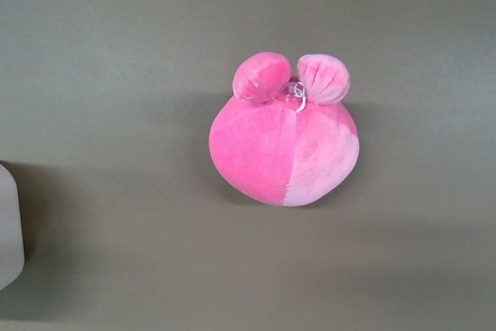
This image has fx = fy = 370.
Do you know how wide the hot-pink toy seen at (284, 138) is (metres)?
0.172 metres

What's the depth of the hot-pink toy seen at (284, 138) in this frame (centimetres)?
38.7 centimetres

